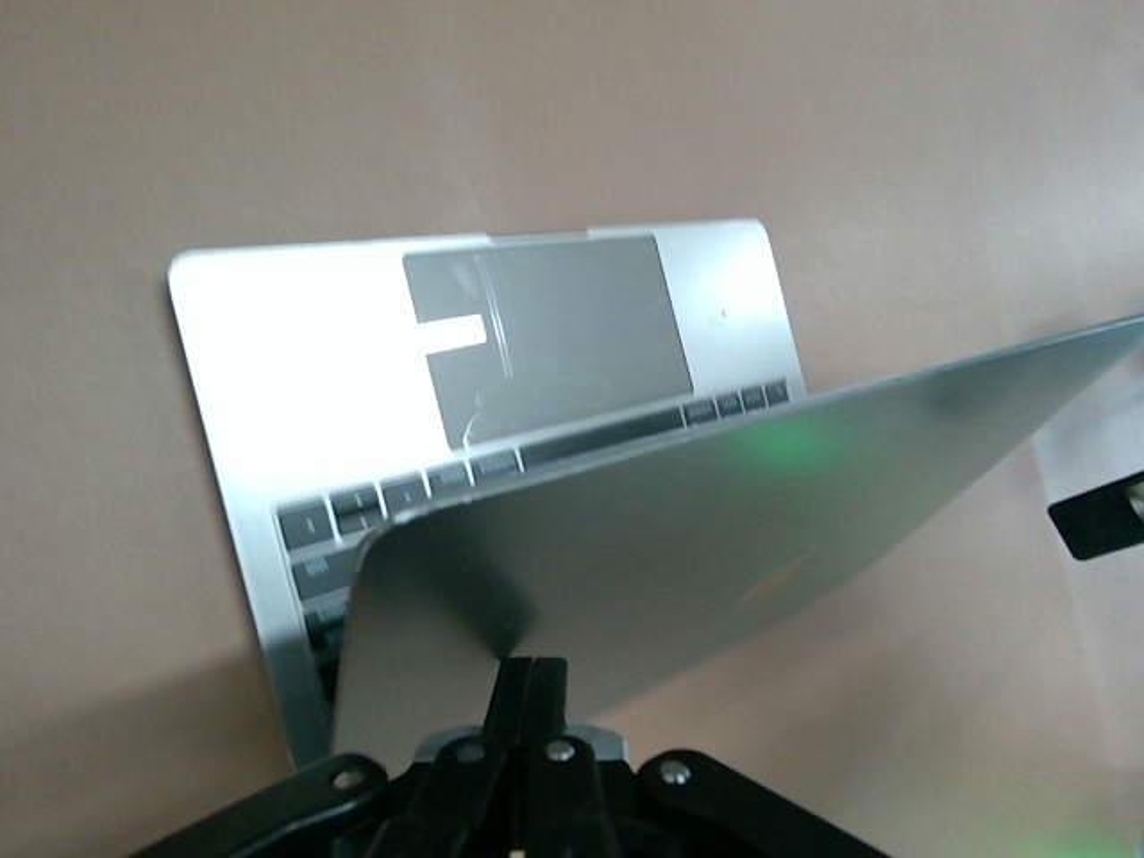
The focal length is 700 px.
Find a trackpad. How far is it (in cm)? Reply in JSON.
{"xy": [546, 329], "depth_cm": 31.0}
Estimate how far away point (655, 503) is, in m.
0.158
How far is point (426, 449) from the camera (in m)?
0.275
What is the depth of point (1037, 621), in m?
0.515
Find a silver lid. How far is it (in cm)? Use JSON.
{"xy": [715, 519], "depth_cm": 18.8}
